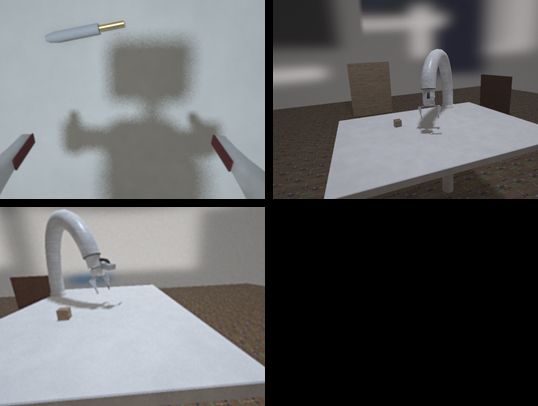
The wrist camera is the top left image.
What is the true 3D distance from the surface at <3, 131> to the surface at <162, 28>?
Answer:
Around 143mm.
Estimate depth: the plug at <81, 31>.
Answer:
Around 138mm.
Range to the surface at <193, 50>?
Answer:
About 148mm from the camera.
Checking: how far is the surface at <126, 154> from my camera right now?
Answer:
Roughly 161mm.
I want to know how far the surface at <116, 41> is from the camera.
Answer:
Depth: 146mm.
